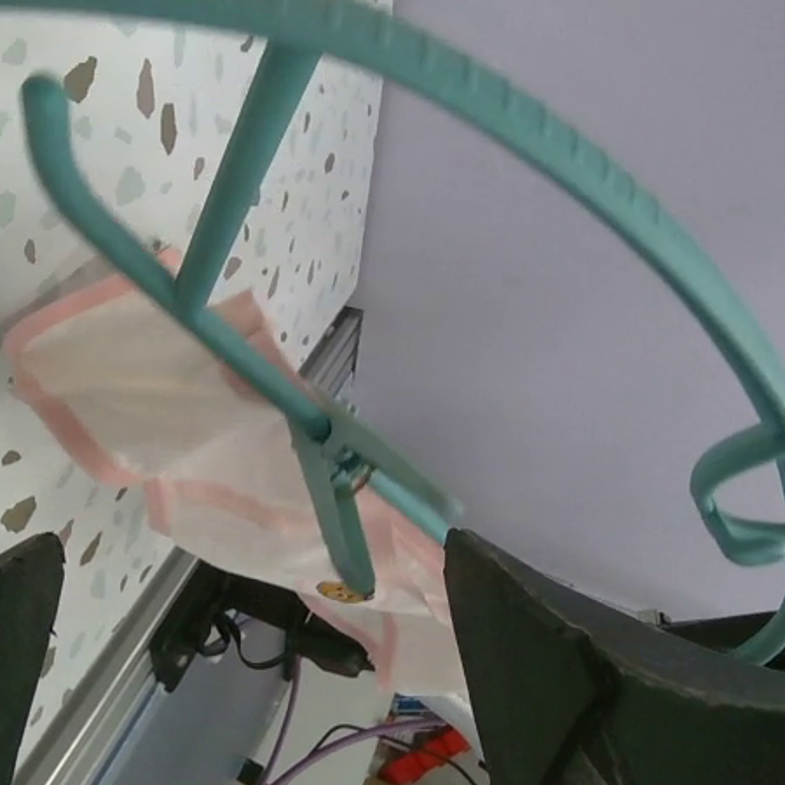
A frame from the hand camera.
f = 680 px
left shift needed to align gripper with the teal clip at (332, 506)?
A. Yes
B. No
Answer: B.
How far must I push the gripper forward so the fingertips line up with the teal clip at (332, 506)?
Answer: 1.0 cm
